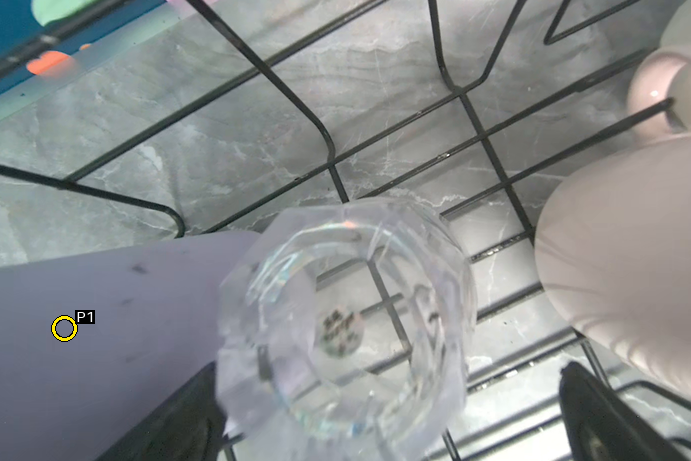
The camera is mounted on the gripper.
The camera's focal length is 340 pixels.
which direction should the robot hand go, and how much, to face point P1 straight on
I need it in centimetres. 7.8 cm to the left and 2.5 cm up
